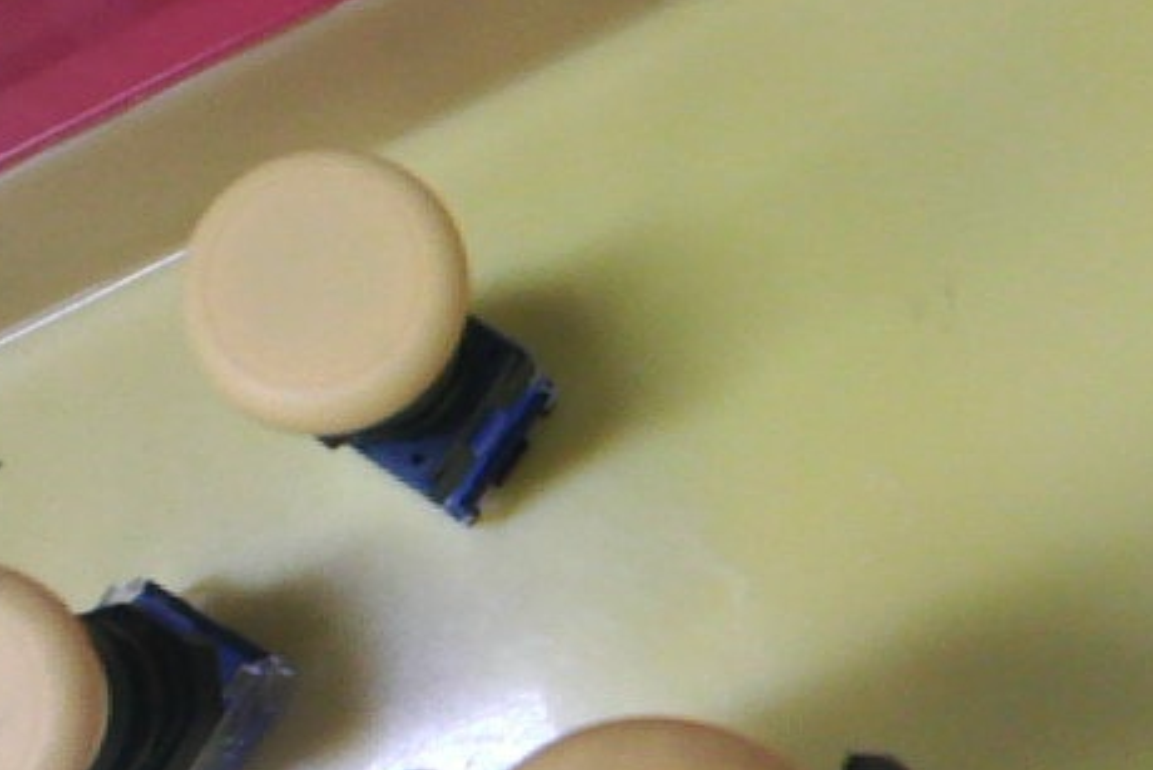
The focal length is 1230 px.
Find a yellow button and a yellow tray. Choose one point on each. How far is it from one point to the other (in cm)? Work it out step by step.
Yellow button: pixel (324, 259), depth ~ 16.7 cm
Yellow tray: pixel (986, 317), depth ~ 23.8 cm
Offset in the image plane ~ 10.9 cm
Depth offset = 23.8 - 16.7 = 7.1 cm
Straight-line distance = sqrt(offset in the image plane**2 + depth offset**2) = sqrt(10.9**2 + 7.1**2) = 13.0 cm
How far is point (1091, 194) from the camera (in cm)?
24.0
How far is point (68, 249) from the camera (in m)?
0.240
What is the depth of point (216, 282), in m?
0.168
